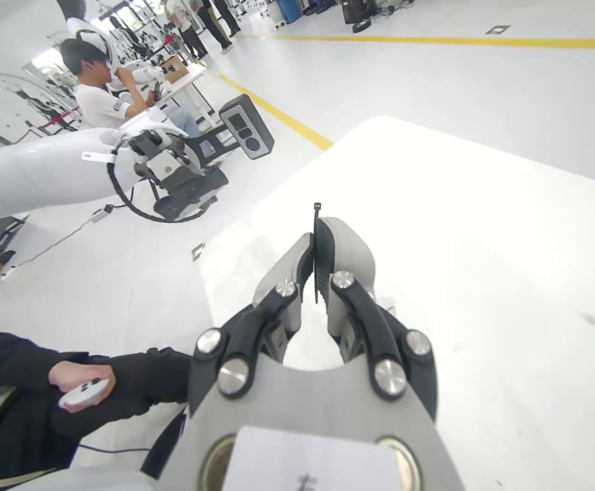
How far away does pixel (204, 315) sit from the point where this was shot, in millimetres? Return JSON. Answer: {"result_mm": 1314}
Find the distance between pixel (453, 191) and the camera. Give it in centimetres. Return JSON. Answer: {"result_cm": 36.7}
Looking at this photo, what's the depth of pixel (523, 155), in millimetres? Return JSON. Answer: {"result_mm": 1080}
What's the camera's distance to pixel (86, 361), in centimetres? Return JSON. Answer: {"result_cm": 56.8}
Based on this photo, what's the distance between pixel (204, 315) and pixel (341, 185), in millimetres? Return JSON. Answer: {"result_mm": 1306}
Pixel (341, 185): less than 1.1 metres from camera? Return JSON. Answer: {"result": true}
